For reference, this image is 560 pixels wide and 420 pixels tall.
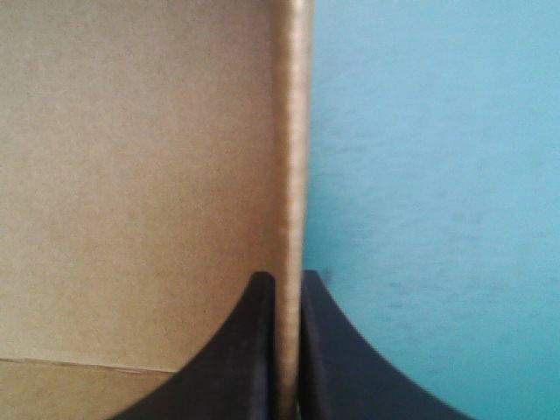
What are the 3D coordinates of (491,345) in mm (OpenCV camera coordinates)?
(124, 91, 254)

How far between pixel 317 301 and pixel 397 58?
0.193m

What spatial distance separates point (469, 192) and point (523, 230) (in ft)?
0.125

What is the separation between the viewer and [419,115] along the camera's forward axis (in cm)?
25.3

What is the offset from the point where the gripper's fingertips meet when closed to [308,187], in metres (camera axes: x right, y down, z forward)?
(0.016, -0.033, 0.132)

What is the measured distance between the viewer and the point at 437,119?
0.829 ft

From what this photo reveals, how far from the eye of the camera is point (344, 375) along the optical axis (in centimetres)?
7.1

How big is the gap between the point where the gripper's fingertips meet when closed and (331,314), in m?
0.030

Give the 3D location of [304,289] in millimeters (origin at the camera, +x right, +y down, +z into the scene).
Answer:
(6, 24, 105)

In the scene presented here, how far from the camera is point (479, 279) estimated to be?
0.254 metres

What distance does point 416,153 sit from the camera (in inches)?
9.96

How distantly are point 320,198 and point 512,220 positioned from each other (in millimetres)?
112

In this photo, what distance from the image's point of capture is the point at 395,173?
0.831 feet

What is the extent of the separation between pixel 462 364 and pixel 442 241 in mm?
73

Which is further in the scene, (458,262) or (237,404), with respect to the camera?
(458,262)

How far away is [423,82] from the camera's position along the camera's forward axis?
0.252m

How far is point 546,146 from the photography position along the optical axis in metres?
0.253

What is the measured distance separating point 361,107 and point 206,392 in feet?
0.694

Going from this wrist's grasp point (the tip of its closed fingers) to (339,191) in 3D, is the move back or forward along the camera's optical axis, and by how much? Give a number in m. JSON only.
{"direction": "forward", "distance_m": 0.132}

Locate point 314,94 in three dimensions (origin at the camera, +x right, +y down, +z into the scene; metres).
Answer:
(0.021, -0.056, 0.253)

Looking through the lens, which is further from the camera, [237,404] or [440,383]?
[440,383]

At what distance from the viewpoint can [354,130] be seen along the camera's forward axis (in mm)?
253

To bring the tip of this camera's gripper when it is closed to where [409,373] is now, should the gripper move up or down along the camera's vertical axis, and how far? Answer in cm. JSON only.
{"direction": "down", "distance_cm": 7.5}
